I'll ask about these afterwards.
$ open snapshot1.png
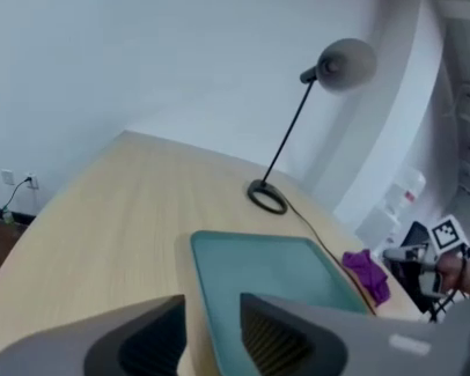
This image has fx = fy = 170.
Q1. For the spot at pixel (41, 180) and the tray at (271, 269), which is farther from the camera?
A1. spot at pixel (41, 180)

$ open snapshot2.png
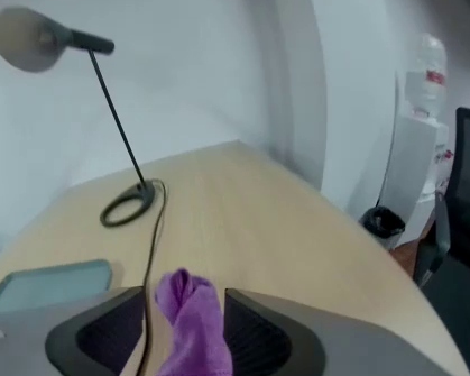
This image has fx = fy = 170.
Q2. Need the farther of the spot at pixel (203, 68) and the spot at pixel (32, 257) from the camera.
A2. spot at pixel (203, 68)

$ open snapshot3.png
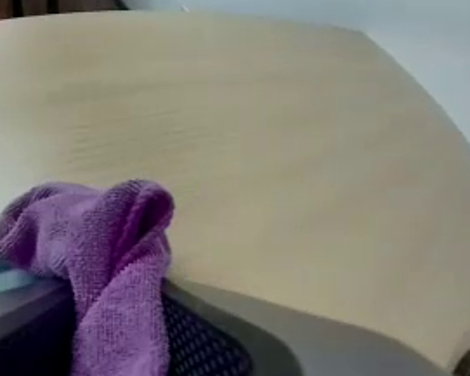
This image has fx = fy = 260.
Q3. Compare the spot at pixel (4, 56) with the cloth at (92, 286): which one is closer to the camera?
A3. cloth at (92, 286)

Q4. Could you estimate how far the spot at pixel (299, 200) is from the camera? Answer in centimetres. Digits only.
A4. 21.9

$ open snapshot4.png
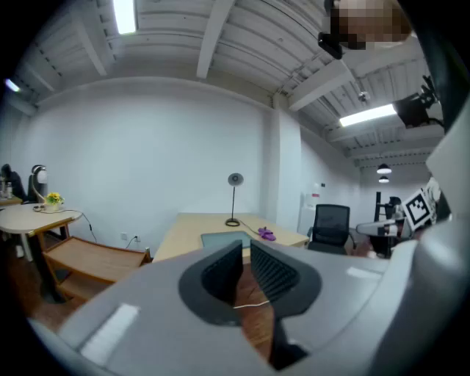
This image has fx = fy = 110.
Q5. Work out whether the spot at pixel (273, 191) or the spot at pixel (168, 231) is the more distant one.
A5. spot at pixel (273, 191)

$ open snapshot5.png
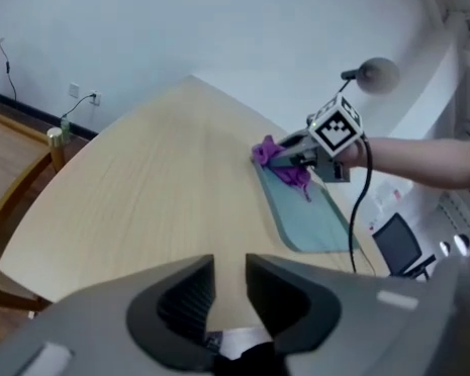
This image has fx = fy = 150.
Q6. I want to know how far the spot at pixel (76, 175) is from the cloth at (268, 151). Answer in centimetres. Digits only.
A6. 32.0

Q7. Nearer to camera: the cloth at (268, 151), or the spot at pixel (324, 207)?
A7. cloth at (268, 151)

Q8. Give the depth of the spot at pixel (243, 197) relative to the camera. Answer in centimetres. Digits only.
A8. 24.5

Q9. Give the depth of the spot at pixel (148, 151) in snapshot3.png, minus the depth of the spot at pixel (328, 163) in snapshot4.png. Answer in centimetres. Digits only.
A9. -230.9

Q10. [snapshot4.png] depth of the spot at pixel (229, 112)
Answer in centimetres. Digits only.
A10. 135.2

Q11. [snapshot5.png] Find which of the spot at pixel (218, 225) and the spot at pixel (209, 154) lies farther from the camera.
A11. spot at pixel (209, 154)

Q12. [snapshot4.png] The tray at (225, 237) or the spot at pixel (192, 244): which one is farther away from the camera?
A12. tray at (225, 237)

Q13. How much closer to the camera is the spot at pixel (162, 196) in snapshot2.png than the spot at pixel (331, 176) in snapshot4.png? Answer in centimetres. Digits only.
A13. 216.2

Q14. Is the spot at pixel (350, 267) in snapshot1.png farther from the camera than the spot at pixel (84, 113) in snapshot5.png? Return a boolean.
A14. false

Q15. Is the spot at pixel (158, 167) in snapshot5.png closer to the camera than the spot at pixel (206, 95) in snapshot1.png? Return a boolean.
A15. true

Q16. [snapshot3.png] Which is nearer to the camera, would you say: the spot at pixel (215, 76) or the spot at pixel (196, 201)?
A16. spot at pixel (196, 201)

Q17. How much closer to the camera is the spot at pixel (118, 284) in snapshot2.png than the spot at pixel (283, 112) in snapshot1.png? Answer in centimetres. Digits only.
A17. 76.5

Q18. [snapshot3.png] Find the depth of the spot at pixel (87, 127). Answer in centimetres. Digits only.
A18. 16.4

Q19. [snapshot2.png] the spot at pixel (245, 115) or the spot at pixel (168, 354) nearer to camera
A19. spot at pixel (168, 354)

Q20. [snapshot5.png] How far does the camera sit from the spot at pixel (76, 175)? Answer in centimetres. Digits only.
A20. 10.7

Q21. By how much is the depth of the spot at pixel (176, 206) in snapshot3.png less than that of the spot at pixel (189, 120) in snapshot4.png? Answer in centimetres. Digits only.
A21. 100.2

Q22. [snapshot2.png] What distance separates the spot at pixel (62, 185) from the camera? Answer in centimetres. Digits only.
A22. 63.9

